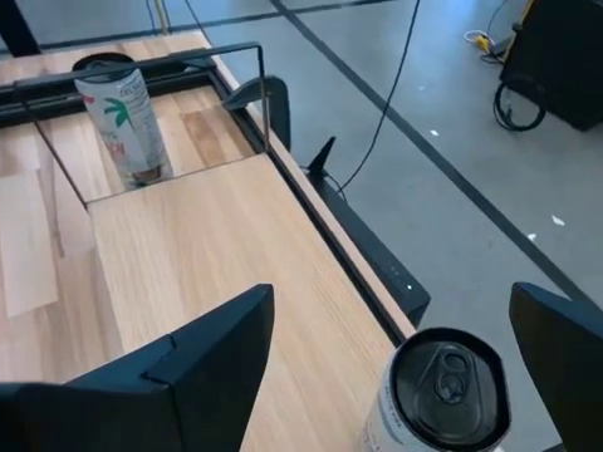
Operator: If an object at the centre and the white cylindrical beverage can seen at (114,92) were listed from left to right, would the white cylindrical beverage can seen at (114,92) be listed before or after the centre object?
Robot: Before
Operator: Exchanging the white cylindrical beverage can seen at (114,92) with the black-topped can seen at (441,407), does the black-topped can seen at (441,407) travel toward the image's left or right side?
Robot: Left
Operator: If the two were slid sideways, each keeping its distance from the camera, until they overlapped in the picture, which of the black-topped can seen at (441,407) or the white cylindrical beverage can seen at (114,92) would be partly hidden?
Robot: The white cylindrical beverage can
